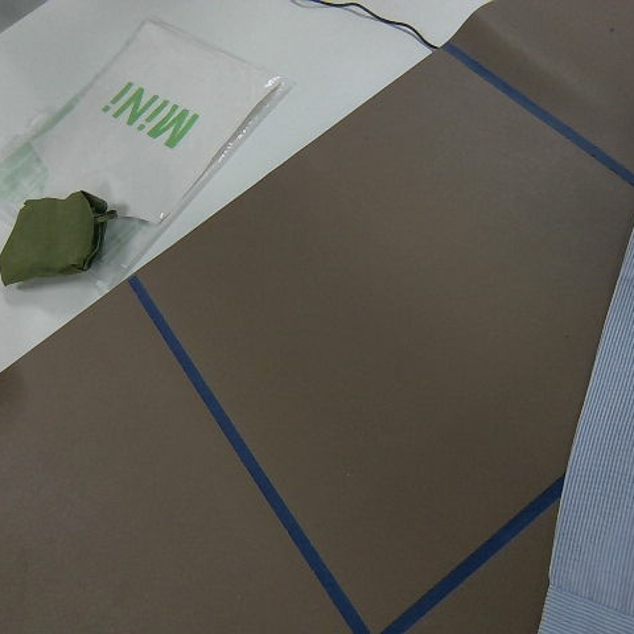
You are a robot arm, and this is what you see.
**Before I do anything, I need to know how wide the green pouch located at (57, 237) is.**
Around 0.124 m

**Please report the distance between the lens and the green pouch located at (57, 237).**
Around 0.726 m

